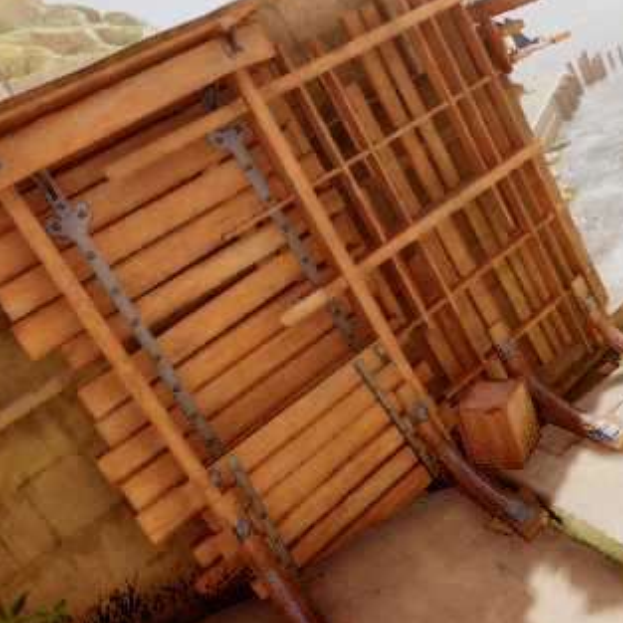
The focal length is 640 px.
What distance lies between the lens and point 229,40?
16.8 feet

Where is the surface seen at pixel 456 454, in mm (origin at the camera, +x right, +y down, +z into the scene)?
(1420, 1325, 6284)

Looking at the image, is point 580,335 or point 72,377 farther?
point 580,335

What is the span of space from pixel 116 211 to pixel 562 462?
4.64 m

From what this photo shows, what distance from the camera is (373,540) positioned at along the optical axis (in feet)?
20.4

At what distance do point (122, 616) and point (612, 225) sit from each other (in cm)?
1518

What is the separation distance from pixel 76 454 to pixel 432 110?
14.8 feet

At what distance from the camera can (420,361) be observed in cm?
675

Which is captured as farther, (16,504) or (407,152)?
(407,152)

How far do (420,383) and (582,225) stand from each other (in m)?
12.5

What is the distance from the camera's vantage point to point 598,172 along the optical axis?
21.1 m

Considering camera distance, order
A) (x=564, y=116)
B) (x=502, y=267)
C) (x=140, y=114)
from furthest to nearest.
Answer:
1. (x=564, y=116)
2. (x=502, y=267)
3. (x=140, y=114)

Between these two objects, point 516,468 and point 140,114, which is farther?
point 516,468

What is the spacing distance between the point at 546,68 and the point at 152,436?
52.2 metres

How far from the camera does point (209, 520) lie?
590cm

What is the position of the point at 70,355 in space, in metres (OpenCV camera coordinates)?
(-1.90, 0.29, 5.58)

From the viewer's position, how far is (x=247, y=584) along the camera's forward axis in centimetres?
626

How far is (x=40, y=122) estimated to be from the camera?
484cm

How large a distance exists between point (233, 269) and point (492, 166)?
2.98m

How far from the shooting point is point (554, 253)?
7.32 metres

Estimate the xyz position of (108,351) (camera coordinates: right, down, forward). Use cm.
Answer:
(-155, 26, 538)

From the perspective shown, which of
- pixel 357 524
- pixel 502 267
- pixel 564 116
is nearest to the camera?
pixel 357 524

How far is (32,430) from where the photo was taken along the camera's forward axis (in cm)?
573
